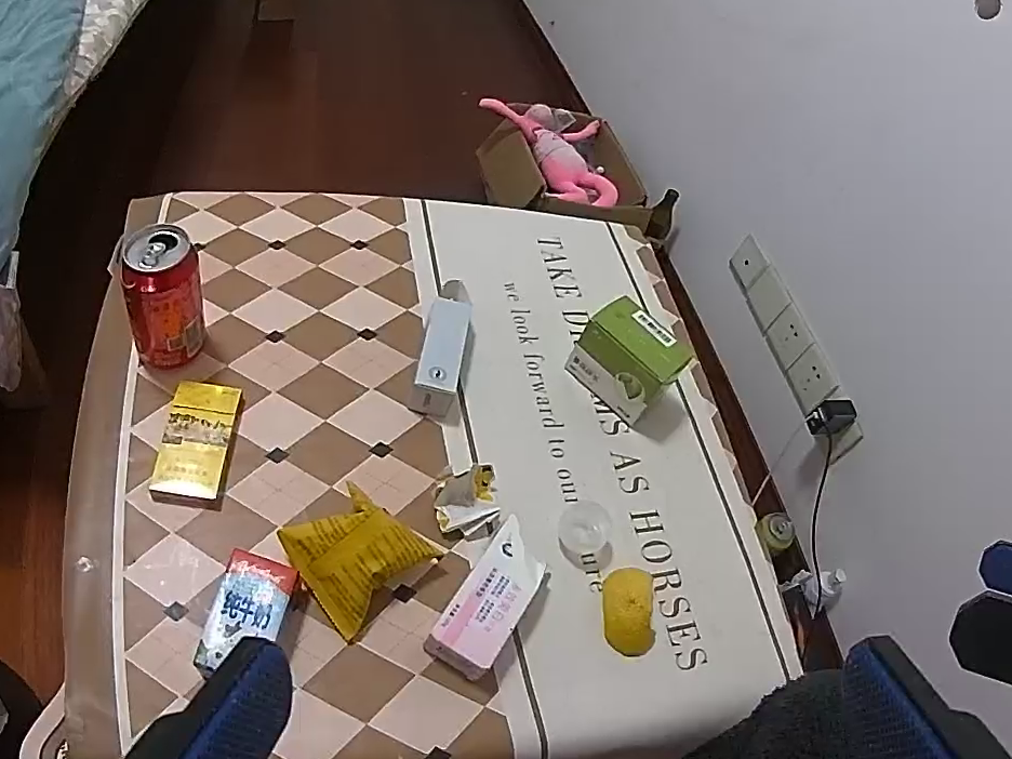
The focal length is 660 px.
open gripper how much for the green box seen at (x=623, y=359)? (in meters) The green box seen at (x=623, y=359): about 0.086 m.
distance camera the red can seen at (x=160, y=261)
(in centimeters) Maybe 39.5 cm.
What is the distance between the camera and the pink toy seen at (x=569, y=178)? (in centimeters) The depth is 126.1 cm.
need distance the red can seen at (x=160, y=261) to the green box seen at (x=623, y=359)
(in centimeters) Just about 38.1 cm.
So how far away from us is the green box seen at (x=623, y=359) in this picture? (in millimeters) It's about 562 mm away.
